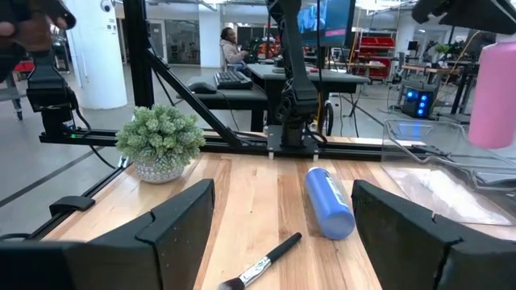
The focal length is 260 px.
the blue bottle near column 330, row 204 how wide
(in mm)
51 mm
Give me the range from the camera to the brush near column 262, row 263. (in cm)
31.5 cm
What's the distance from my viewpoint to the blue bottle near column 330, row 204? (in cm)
37.3 cm
